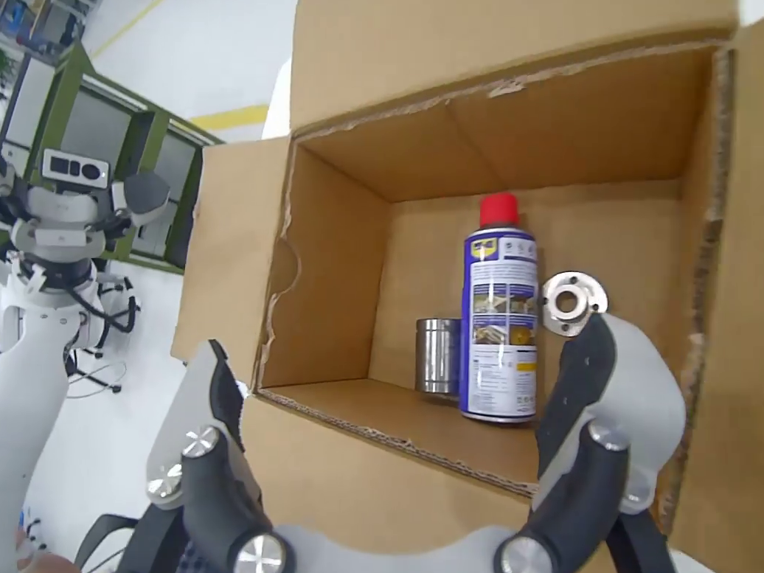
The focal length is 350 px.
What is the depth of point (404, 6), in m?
0.220
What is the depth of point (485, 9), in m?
0.191
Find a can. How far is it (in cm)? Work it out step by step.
Position in the image: (501, 313)
Opposite edges: (496, 424), (502, 193)
Span in pixels = √((502 - 496)² + (424 - 193)²) = 231 px
Real span ≈ 19.6 cm
Distance = focal length · real span / span in pixels = 350 · 19.6 / 231 = 29.7 cm
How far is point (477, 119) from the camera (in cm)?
24.2
